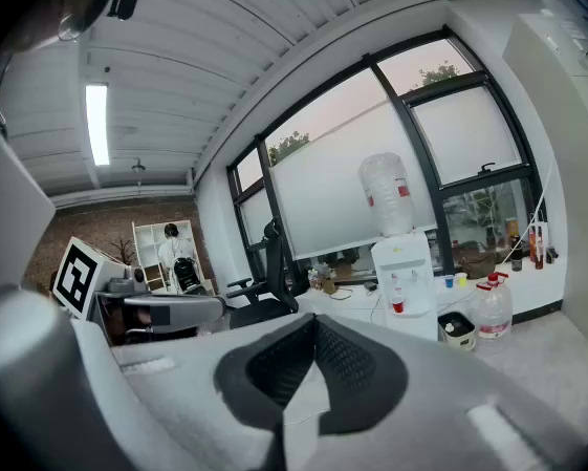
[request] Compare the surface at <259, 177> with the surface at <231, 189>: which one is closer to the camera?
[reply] the surface at <259, 177>
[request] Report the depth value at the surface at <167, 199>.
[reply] ~280 centimetres
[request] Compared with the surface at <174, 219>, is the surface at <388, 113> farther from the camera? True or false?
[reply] false
